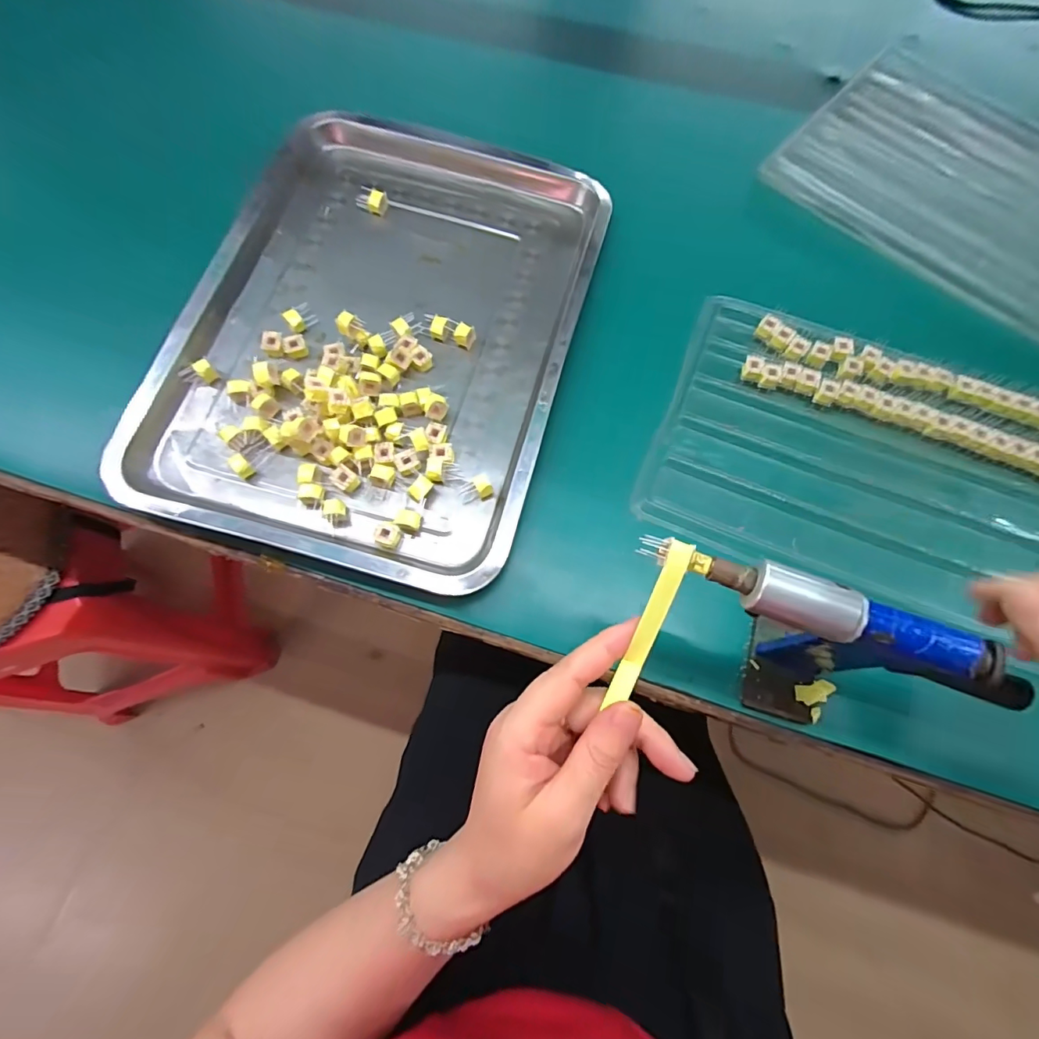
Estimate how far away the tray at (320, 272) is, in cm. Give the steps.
Edges: (418, 128), (291, 553)
True size ≈ 35.6 cm
Size in pixels = √((418 − 291)² + (553 − 128)²) = 444 px
Focal length ≈ 490 px
Depth = focal length × true size / size in pixels = 490 × 35.6 / 444 = 39.3 cm
